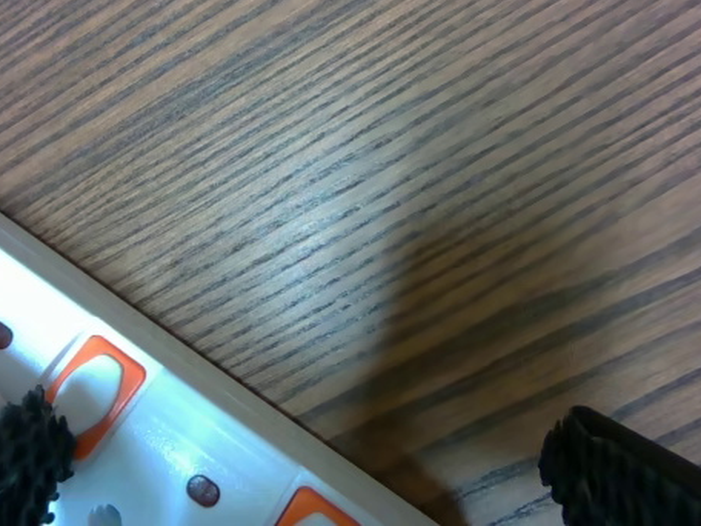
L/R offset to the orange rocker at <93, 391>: Left 4.6 centimetres.
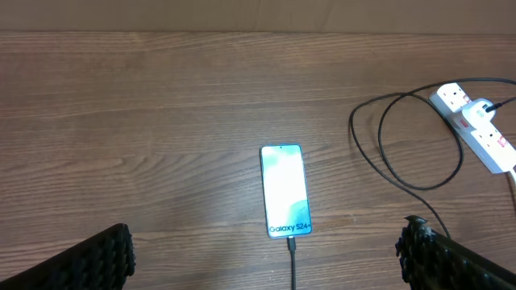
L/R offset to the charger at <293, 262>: Right 5.8 centimetres.
